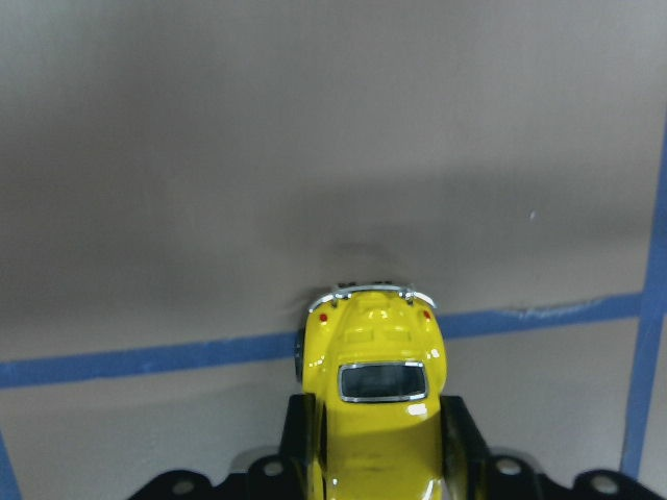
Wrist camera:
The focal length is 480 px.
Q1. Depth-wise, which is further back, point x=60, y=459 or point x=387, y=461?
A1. Point x=60, y=459

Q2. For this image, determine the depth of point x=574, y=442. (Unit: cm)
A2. 19.8 cm

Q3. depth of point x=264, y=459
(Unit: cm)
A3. 11.7 cm

